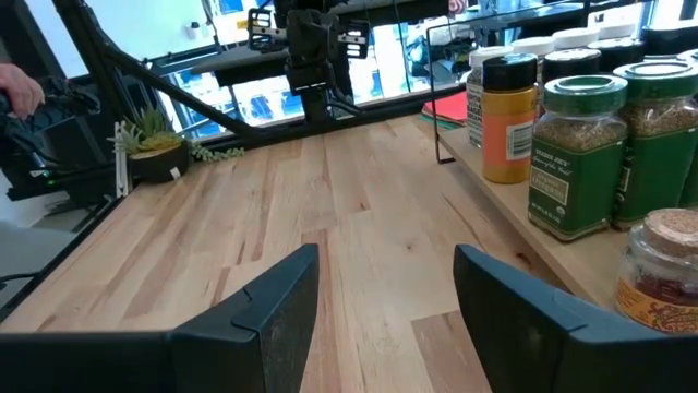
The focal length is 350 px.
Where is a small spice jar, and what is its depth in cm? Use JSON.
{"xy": [580, 134], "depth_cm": 21.5}
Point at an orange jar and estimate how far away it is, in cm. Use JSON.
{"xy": [507, 70], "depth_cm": 29.2}
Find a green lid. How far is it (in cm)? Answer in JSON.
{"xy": [587, 94], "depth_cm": 20.1}
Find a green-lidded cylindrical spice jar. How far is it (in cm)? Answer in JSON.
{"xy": [660, 110], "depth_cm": 21.2}
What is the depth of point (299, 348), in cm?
8.2
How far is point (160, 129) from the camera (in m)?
0.659
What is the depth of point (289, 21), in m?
0.490
